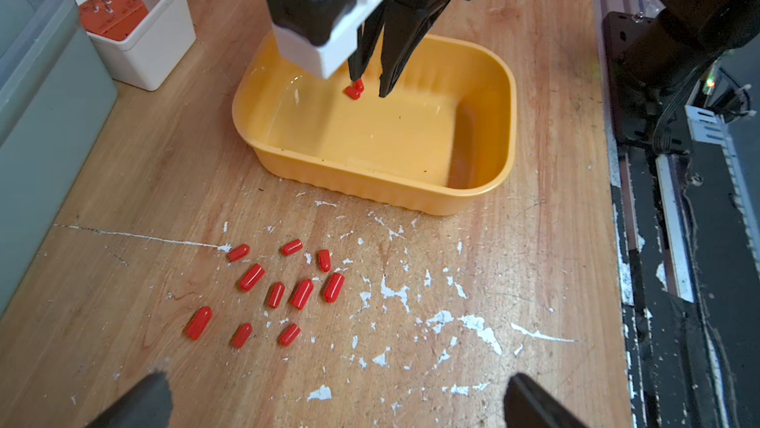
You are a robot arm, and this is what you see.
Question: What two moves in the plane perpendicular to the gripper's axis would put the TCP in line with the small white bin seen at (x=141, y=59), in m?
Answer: Left 0.198 metres; up 0.049 metres

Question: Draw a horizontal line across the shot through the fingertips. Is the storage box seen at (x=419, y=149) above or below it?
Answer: Above

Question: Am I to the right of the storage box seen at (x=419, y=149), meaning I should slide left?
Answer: No

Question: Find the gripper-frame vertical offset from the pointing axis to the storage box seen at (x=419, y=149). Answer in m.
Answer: Down 0.031 metres

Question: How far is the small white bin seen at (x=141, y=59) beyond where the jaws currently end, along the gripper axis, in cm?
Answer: 31.0 centimetres

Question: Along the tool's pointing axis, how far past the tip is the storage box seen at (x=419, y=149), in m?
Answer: 0.275 metres

